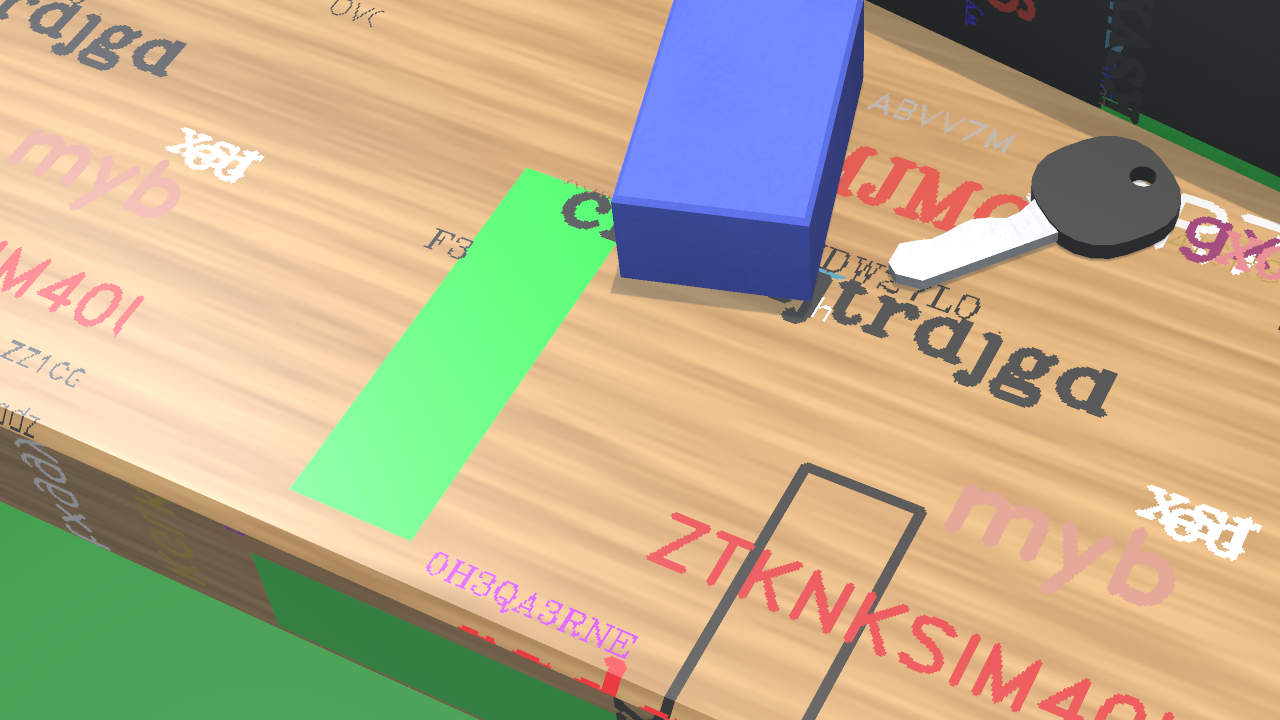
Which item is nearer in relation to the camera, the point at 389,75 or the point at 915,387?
the point at 915,387

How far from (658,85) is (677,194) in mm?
22

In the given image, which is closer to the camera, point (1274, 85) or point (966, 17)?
point (1274, 85)

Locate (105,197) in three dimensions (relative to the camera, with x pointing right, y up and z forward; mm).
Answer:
(-84, 25, 356)

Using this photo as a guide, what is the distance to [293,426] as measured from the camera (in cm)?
32.6

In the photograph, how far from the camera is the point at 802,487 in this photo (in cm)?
31.3

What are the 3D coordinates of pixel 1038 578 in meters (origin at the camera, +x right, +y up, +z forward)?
(0.053, -0.029, 0.301)

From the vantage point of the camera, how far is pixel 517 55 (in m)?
0.368

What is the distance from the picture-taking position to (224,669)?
44.25 inches

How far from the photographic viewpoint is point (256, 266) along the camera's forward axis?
345mm

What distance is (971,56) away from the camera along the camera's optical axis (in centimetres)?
36.0

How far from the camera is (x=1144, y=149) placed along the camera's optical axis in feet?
1.120

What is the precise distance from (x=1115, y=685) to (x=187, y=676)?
888 mm

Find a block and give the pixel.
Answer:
(741, 145)

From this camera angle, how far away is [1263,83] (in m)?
0.324

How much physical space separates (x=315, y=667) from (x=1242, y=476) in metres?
0.859
